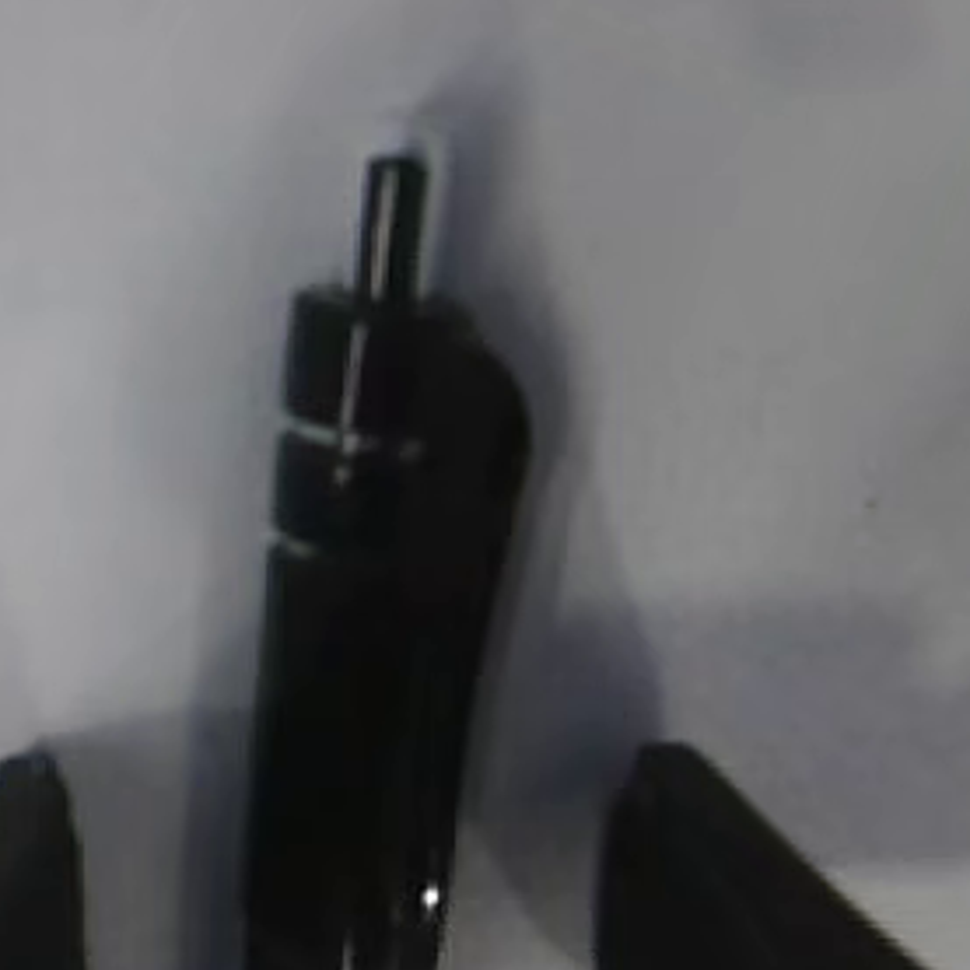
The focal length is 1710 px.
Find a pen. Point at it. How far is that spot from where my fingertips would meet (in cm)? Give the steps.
Where the fingertips would meet: pixel (334, 800), depth ≈ 12.1 cm
Pen: pixel (400, 456), depth ≈ 10.3 cm
Forward = object depth - fingertip depth = 10.3 - 12.1 = -1.8 cm
Right of the fingertips ≈ 0.4 cm
Down from the fingertips ≈ -2.4 cm
Distance = √(forward² + right² + down²) = √((-1.8)² + 0.4² + (-2.4)²) = 3.0 cm
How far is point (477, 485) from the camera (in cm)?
10.5
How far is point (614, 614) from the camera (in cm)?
11.5
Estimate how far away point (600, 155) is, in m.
0.108
